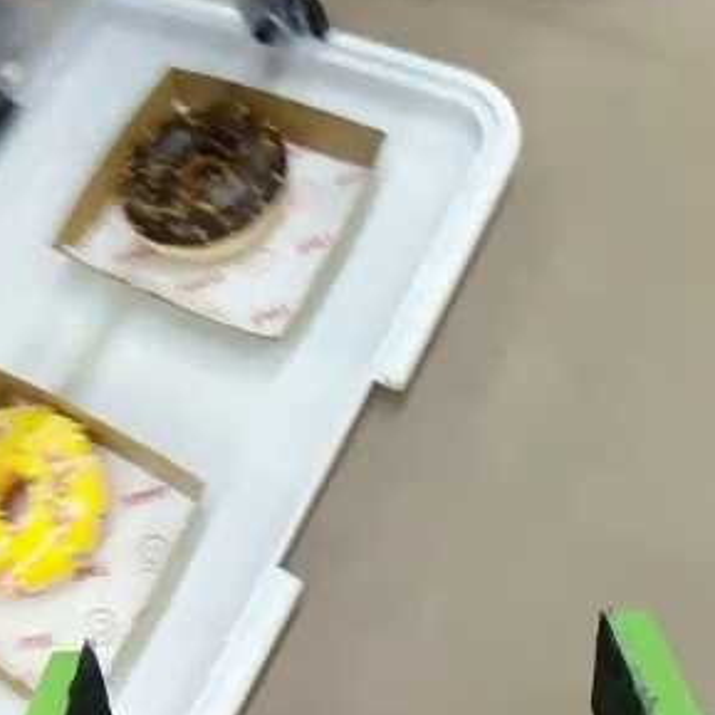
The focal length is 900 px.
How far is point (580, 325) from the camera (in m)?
0.440
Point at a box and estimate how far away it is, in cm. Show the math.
Position in the image: (256, 290)
Edge pixels: (176, 302), (263, 92)
Size in pixels = √((263 − 176)² + (302 − 92)²) = 227 px
Physical size ≈ 12.8 cm
Distance from the camera = focal length × physical size / size in pixels = 900 × 12.8 / 227 = 50.7 cm
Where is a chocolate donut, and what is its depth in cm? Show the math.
Position in the image: (206, 176)
Edge pixels: (122, 179), (285, 179)
Size in pixels = 285 − 122 = 163 px
Physical size ≈ 8.8 cm
Distance from the camera = focal length × physical size / size in pixels = 900 × 8.8 / 163 = 48.6 cm
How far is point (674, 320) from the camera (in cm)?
43.4
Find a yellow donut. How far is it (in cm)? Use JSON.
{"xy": [18, 493], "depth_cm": 41.8}
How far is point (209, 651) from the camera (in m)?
0.403
